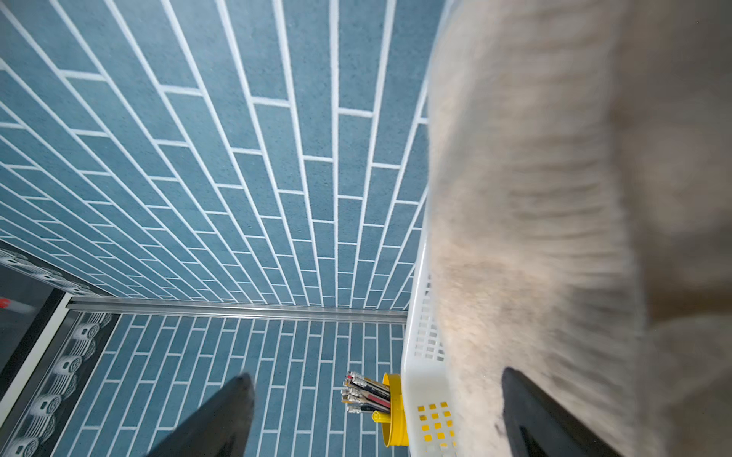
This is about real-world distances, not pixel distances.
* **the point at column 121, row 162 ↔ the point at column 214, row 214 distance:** 12.5 cm
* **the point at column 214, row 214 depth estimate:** 41.5 cm
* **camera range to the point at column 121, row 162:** 32.7 cm
